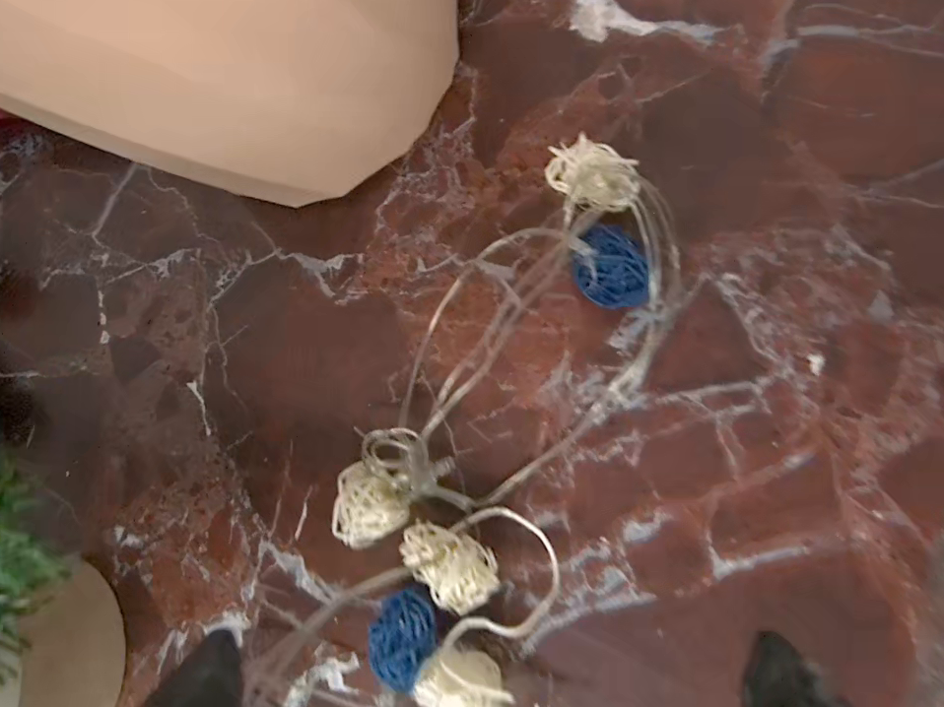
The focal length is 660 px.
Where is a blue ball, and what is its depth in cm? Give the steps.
Location: (609, 273)
Edges: (573, 265), (648, 265)
Size in pixels = 648 - 573 = 75 px
Physical size ~ 2.7 cm
Distance = focal length * physical size / size in pixels = 660 * 2.7 / 75 = 23.8 cm
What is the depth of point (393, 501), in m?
0.250
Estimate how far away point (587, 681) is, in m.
0.233
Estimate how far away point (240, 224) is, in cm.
32.7
